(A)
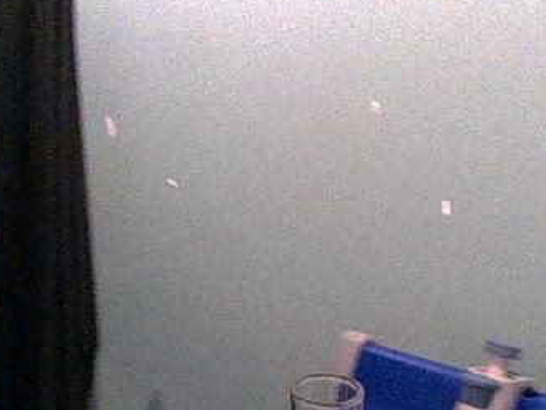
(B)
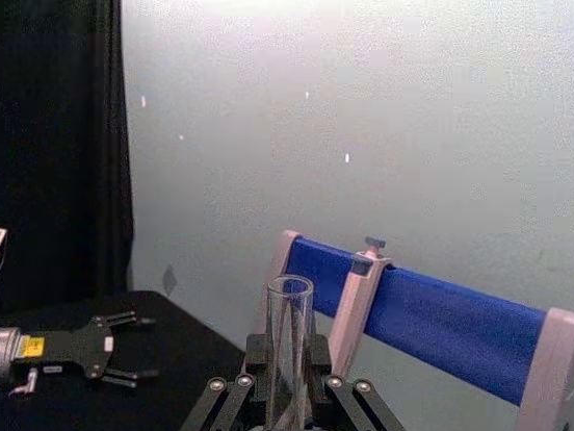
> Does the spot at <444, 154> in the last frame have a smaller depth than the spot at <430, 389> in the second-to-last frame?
nope
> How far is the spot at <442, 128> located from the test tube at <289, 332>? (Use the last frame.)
0.370 m
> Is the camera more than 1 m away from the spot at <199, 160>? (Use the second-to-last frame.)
nope
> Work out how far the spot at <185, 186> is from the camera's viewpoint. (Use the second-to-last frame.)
0.834 m
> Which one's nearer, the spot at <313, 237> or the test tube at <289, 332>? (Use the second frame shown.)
the test tube at <289, 332>
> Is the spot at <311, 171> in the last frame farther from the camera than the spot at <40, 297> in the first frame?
nope
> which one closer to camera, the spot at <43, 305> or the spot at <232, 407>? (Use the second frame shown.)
the spot at <232, 407>
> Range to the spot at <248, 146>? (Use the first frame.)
0.726 m
